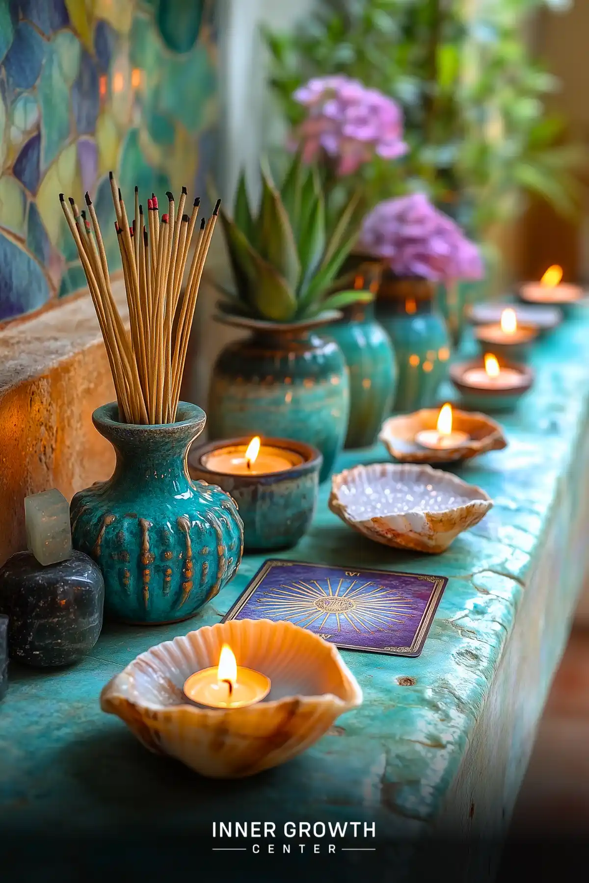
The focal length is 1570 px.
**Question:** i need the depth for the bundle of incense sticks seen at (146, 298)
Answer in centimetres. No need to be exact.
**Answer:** 75 centimeters

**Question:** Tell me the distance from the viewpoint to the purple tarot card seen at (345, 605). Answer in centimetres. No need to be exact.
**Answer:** 82 centimeters

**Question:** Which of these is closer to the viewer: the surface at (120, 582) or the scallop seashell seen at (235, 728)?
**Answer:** The scallop seashell seen at (235, 728)

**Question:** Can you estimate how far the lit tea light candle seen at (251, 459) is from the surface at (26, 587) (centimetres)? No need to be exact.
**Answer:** 19 centimeters

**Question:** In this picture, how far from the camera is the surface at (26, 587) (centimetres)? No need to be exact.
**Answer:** 73 centimeters

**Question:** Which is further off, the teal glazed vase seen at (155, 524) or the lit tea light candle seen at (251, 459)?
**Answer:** The lit tea light candle

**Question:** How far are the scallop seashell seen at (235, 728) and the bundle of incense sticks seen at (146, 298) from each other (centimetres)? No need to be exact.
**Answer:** 22 centimeters

